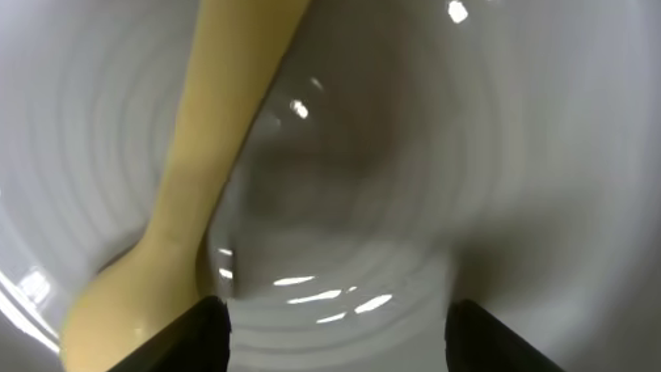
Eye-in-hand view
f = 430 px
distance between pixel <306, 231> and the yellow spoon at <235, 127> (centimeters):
2.7
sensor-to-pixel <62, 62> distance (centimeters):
8.7
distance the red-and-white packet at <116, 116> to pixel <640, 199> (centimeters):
no red-and-white packet visible
